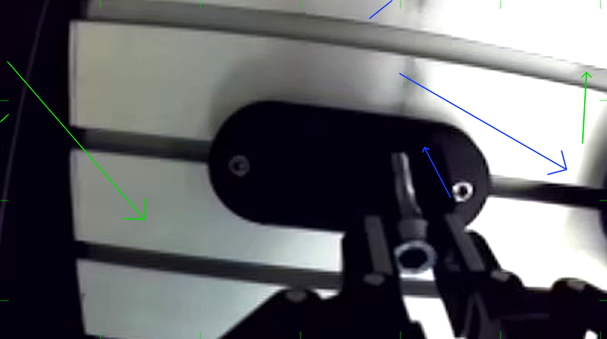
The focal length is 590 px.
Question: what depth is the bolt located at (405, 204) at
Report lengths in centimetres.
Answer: ~18.0 cm

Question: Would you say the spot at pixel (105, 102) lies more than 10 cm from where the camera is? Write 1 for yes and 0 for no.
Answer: 1

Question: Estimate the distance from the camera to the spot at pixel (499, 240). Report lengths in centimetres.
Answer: ~23.1 cm

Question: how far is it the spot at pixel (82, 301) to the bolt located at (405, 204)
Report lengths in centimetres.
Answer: ~15.0 cm

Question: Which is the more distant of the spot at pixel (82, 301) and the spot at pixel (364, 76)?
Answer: The spot at pixel (82, 301)

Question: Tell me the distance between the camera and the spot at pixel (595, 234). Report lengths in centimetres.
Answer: ~23.2 cm

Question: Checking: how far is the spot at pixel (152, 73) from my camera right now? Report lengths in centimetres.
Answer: ~20.3 cm

